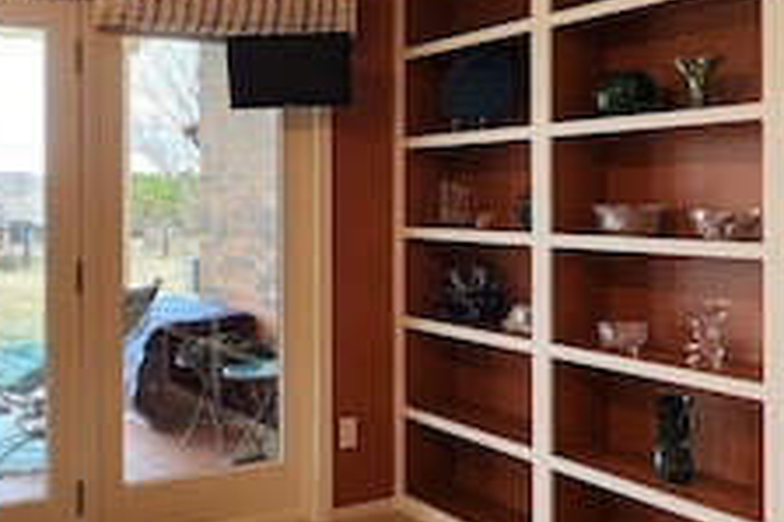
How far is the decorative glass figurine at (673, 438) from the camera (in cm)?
276.8
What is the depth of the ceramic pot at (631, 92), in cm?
289.1
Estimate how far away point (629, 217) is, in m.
2.904
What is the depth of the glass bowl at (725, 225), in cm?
265.4
